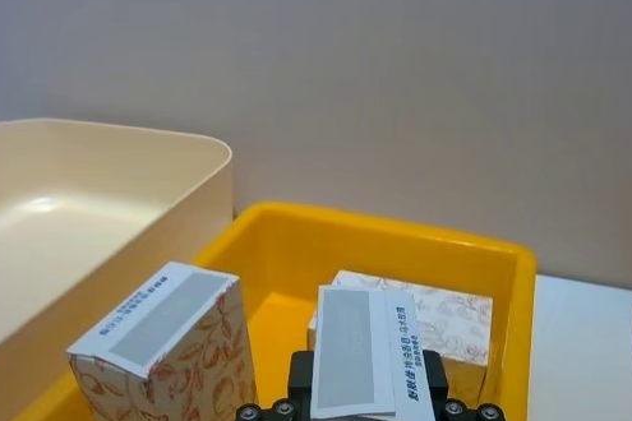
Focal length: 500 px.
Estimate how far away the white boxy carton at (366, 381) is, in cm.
15.0
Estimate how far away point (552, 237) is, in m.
0.379
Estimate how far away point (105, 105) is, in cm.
44.3
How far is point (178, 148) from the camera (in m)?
0.422
